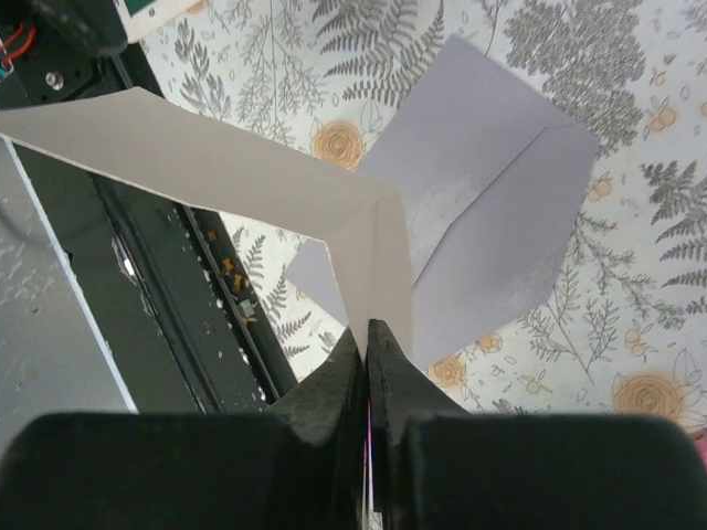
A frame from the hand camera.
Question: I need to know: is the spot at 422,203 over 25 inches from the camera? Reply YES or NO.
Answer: NO.

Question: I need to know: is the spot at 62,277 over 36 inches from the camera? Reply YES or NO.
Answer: NO.

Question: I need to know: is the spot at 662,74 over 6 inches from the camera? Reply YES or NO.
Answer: YES.

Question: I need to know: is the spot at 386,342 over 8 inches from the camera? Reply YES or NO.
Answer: NO.

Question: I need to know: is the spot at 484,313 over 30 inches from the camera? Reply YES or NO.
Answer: NO.

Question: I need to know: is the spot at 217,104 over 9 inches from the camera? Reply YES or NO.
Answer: YES.

